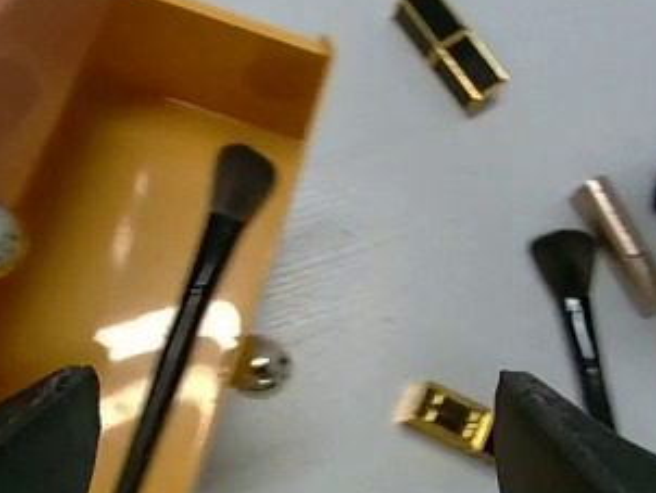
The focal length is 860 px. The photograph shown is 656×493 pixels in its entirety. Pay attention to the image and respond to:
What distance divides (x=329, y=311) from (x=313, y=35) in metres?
0.161

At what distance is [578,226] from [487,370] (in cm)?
10.1

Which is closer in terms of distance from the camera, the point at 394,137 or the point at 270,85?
the point at 270,85

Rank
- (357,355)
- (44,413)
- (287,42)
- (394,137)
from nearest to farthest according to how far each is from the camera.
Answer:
(44,413), (287,42), (357,355), (394,137)

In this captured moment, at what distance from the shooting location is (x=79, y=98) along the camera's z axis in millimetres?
352

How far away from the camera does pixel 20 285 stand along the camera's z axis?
0.332 meters

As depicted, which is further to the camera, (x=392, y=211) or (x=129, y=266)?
(x=392, y=211)

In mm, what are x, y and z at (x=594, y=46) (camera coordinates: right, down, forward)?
(161, -120, 521)

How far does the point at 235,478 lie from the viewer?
42.0 centimetres

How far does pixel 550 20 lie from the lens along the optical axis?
1.711 feet

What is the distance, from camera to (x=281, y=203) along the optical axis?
1.167ft

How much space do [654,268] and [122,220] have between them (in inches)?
11.47

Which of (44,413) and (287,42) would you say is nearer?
(44,413)

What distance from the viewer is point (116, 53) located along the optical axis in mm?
335

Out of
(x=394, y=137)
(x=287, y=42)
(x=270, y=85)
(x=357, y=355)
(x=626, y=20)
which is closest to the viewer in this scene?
(x=287, y=42)

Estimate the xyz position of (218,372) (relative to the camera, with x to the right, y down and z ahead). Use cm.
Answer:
(-4.3, 5.0, 33.3)

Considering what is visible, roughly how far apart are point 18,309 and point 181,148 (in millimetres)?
92

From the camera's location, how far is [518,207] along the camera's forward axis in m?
0.484

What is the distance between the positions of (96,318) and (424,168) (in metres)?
0.219

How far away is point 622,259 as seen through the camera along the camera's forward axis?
0.472 m

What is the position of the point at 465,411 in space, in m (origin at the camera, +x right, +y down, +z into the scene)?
(0.069, 0.083, 0.427)

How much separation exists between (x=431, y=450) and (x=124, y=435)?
177 millimetres

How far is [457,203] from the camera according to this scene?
47.9 centimetres
